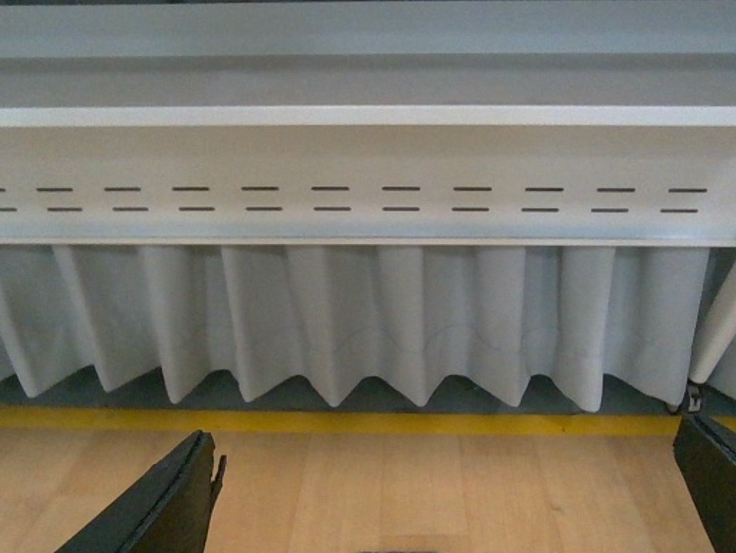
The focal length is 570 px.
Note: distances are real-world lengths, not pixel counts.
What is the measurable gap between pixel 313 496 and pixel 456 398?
0.986 ft

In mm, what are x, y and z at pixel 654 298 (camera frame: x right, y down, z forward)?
(426, 32, 837)

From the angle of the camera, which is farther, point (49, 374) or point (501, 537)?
point (49, 374)

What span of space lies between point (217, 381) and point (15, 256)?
37.2 centimetres

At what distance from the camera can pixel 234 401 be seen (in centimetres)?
96.3

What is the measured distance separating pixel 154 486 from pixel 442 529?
29.09 inches

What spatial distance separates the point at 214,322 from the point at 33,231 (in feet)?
0.95

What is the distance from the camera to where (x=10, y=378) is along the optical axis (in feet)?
3.37

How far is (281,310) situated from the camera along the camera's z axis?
36.25 inches

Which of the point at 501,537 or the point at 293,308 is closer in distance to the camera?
the point at 501,537

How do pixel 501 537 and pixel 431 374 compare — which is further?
pixel 431 374

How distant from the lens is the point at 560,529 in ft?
2.42

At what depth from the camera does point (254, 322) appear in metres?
0.91

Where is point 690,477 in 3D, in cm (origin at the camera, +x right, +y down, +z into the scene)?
(5.4, 3.4, 9.3)

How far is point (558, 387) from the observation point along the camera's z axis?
92.2 centimetres

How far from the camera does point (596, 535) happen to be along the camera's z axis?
726mm

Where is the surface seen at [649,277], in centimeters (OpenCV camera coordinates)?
(40.6, 0.2, 81.7)

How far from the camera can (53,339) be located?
950mm

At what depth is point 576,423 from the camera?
35.14 inches

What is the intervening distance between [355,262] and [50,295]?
49.7 centimetres

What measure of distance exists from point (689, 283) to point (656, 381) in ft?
0.55
